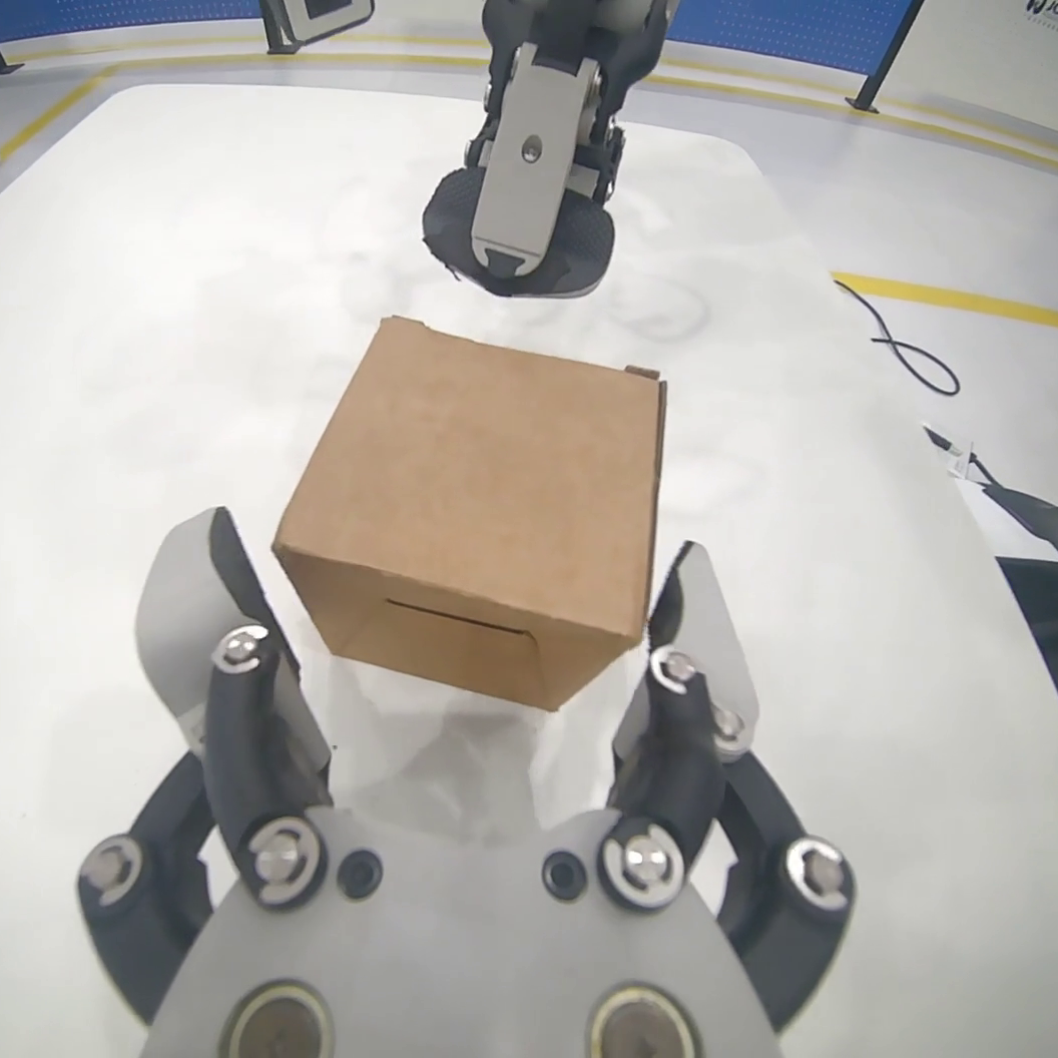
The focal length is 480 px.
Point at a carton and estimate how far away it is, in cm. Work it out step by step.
Position in the image: (478, 501)
Edge pixels: (306, 466), (653, 555)
Size in the image = √((653 - 306)² + (555 - 466)²) = 358 px
Actual size ≈ 7.7 cm
Distance = focal length × actual size / size in the image = 480 × 7.7 / 358 = 10.3 cm
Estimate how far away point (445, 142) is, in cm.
37.7
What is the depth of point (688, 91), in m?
2.156
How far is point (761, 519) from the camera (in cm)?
21.1
